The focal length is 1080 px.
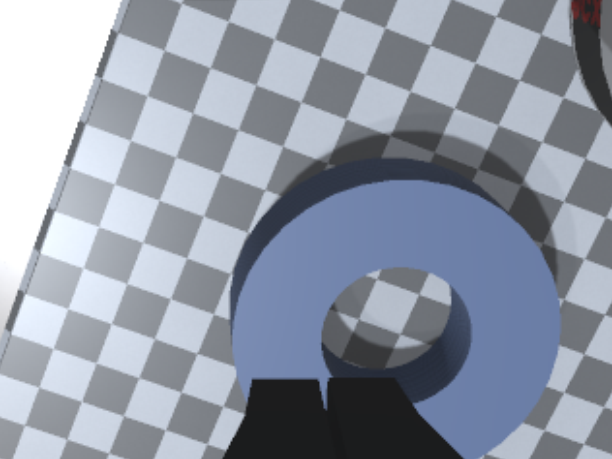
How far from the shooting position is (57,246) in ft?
0.78

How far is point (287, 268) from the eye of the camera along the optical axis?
226 millimetres

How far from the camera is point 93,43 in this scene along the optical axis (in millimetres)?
1147

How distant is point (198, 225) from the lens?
241 mm

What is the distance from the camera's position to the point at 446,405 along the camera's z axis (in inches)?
9.41
